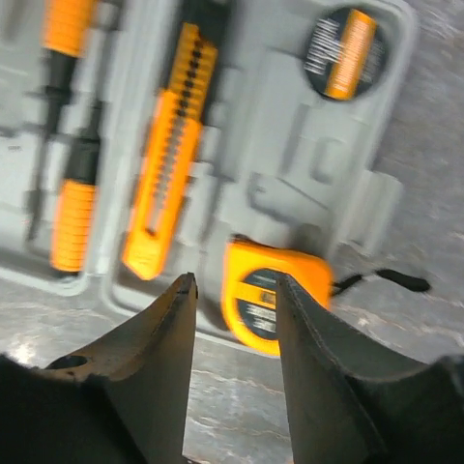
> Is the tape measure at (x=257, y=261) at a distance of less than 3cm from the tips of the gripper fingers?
no
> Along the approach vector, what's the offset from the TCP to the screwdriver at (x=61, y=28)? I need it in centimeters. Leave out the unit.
13.1
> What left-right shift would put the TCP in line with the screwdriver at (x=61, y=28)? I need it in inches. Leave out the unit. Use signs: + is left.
+3.5
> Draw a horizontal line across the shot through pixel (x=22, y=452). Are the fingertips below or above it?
above
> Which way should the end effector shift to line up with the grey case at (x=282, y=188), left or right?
right
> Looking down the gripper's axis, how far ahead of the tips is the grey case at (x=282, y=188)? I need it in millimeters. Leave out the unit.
91
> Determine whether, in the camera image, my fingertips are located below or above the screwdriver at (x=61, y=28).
below
